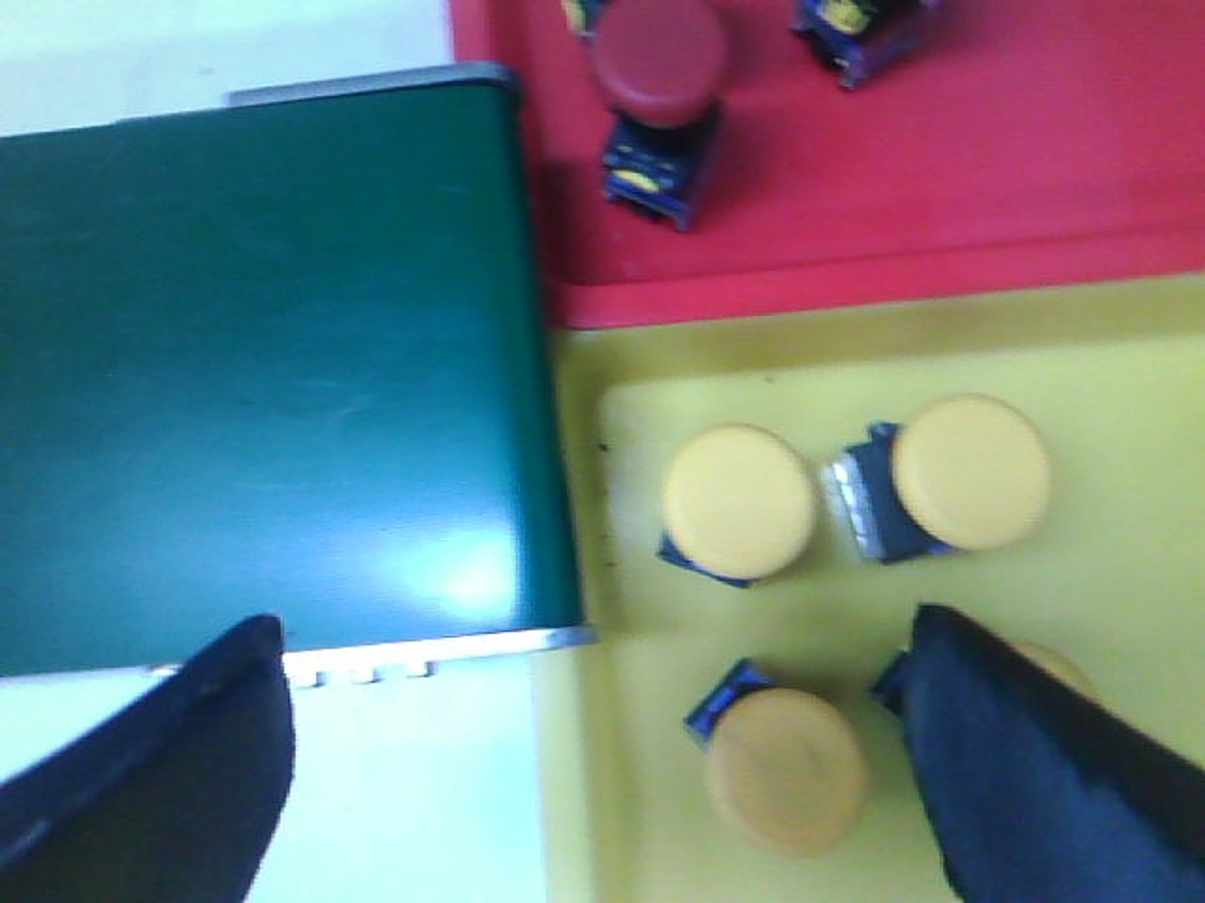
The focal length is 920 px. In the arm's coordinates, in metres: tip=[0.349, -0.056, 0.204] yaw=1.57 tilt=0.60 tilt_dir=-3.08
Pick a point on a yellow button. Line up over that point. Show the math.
Yellow button: pixel (739, 497)
Going straight down, the gripper lands at: (643, 666)
Error right in the image ≈ 0.026 m
Error up in the image ≈ 0.040 m
Image right, in the arm's axes = (cos(yaw), sin(yaw)) = (cos(1.57), sin(1.57)) = (0.001, 1.000)
Image up, in the arm's axes = (-sin(yaw), cos(yaw)) = (-1.000, 0.001)
Move = error right · image right + error up · image up = 0.026 · (0.001, 1.000) + 0.040 · (-1.000, 0.001) = (-0.040, 0.026) m
Goal = tip + move = (0.349, -0.056) + (-0.040, 0.026) = (0.309, -0.030) m
Length of the move = √((-0.040)² + 0.026²) = 0.048 m
Lined up to begin with (within 0.02 m)? 0.048 ≥ 0.02, so no
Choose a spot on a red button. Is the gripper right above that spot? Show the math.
Red button: pixel (659, 51)
Going straight down, the gripper lands at: (643, 666)
Error right in the image ≈ 0.011 m
Error up in the image ≈ 0.160 m
Image right, in the arm's axes = (cos(yaw), sin(yaw)) = (cos(1.57), sin(1.57)) = (0.001, 1.000)
Image up, in the arm's axes = (-sin(yaw), cos(yaw)) = (-1.000, 0.001)
Move = error right · image right + error up · image up = 0.011 · (0.001, 1.000) + 0.160 · (-1.000, 0.001) = (-0.160, 0.011) m
Goal = tip + move = (0.349, -0.056) + (-0.160, 0.011) = (0.189, -0.045) m
Length of the move = √((-0.160)² + 0.011²) = 0.160 m
Lined up (within 0.02 m)? 0.160 ≥ 0.02, so no
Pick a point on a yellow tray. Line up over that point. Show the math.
Yellow tray: pixel (1102, 362)
Going straight down, the gripper lands at: (643, 666)
Error right in the image ≈ 0.154 m
Error up in the image ≈ 0.094 m
Image right, in the arm's axes = (cos(yaw), sin(yaw)) = (cos(1.57), sin(1.57)) = (0.001, 1.000)
Image up, in the arm's axes = (-sin(yaw), cos(yaw)) = (-1.000, 0.001)
Move = error right · image right + error up · image up = 0.154 · (0.001, 1.000) + 0.094 · (-1.000, 0.001) = (-0.094, 0.154) m
Goal = tip + move = (0.349, -0.056) + (-0.094, 0.154) = (0.255, 0.098) m
Length of the move = √((-0.094)² + 0.154²) = 0.180 m
Lined up to begin with (within 0.02 m)? 0.180 ≥ 0.02, so no
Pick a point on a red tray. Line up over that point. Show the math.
Red tray: pixel (1027, 151)
Going straight down, the gripper lands at: (643, 666)
Error right in the image ≈ 0.137 m
Error up in the image ≈ 0.169 m
Image right, in the arm's axes = (cos(yaw), sin(yaw)) = (cos(1.57), sin(1.57)) = (0.001, 1.000)
Image up, in the arm's axes = (-sin(yaw), cos(yaw)) = (-1.000, 0.001)
Move = error right · image right + error up · image up = 0.137 · (0.001, 1.000) + 0.169 · (-1.000, 0.001) = (-0.169, 0.137) m
Goal = tip + move = (0.349, -0.056) + (-0.169, 0.137) = (0.180, 0.081) m
Length of the move = √((-0.169)² + 0.137²) = 0.218 m
Lined up to begin with (within 0.02 m)? 0.218 ≥ 0.02, so no
